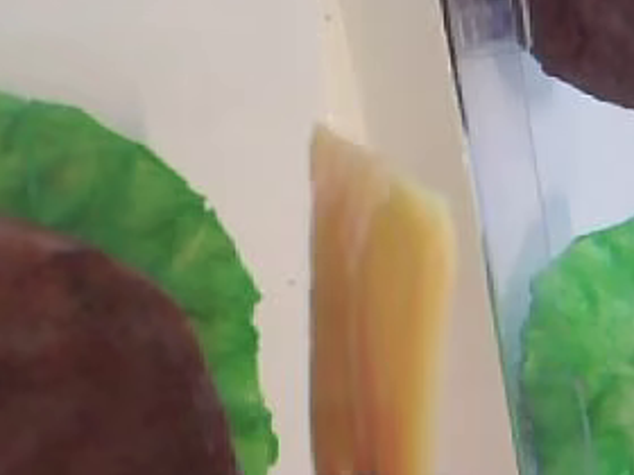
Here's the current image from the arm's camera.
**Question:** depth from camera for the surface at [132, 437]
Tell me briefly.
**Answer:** 17.9 cm from the camera.

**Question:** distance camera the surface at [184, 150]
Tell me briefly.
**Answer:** It's 23.8 cm away.

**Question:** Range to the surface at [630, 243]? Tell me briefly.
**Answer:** That's 29.9 cm.

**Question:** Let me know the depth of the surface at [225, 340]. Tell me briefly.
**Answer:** 21.5 cm.

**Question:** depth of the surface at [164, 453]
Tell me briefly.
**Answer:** Looks like 18.2 cm.

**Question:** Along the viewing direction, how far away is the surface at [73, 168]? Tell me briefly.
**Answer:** It's 19.7 cm away.

